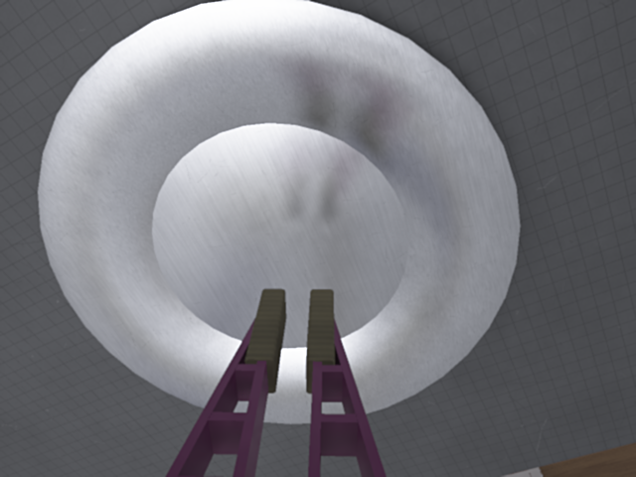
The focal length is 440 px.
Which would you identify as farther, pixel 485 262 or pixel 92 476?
pixel 92 476

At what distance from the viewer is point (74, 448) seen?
0.30 meters

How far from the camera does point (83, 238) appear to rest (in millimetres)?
203

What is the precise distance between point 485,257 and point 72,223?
0.609ft

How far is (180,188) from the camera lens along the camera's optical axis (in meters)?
0.20

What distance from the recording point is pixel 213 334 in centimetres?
23.7

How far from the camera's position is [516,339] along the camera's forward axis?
0.24m

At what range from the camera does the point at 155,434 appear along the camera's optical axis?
11.23 inches

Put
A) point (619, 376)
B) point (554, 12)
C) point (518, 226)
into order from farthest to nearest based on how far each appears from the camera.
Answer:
1. point (619, 376)
2. point (518, 226)
3. point (554, 12)

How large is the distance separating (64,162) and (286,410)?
16.9 cm

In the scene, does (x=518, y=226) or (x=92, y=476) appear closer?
(x=518, y=226)

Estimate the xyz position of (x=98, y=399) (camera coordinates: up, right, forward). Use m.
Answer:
(-0.099, -0.134, 0.272)

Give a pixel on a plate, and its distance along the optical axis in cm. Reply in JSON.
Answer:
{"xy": [278, 196], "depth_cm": 19.8}

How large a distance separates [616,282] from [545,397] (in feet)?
0.27

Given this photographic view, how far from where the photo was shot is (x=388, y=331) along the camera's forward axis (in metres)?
0.23

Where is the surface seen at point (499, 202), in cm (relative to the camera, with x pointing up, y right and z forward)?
(1.5, 7.5, 18.4)

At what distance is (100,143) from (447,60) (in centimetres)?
14.3

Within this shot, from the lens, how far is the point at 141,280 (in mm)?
219
